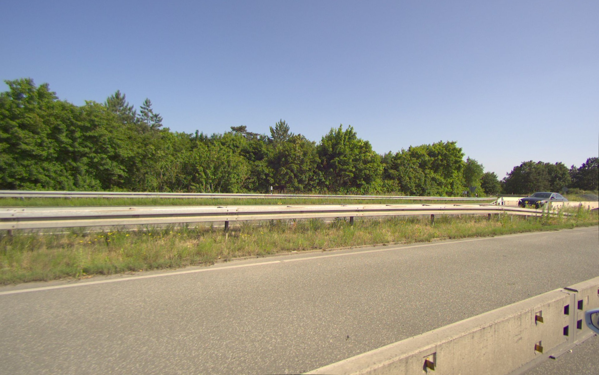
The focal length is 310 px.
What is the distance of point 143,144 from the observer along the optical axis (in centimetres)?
2376

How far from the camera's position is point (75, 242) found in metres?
5.96

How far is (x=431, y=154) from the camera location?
48114mm

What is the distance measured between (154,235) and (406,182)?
38927 millimetres

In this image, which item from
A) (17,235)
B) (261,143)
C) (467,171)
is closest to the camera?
(17,235)

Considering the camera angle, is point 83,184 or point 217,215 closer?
point 217,215

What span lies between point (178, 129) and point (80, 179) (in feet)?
116

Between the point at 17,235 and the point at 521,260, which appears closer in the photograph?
the point at 17,235

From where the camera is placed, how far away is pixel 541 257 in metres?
6.90

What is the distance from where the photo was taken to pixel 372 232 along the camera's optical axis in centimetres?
862

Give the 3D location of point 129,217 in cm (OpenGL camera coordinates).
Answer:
(-350, -55, -625)

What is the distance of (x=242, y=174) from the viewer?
28.4 meters

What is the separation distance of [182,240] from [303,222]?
371cm

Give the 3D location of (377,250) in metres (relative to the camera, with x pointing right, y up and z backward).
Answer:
(1.75, -1.35, -7.09)

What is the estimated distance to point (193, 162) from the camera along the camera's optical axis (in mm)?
29481

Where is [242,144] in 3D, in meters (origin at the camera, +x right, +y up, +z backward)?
(-9.71, 7.08, -50.18)

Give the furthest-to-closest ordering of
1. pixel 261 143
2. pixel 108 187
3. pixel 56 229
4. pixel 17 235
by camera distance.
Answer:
1. pixel 261 143
2. pixel 108 187
3. pixel 56 229
4. pixel 17 235

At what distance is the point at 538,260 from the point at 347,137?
29648 mm

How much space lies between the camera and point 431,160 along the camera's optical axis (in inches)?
1857

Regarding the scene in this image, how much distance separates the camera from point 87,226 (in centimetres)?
709

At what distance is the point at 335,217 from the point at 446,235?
357 cm

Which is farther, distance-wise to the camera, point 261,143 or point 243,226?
point 261,143

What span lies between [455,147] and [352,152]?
802 inches
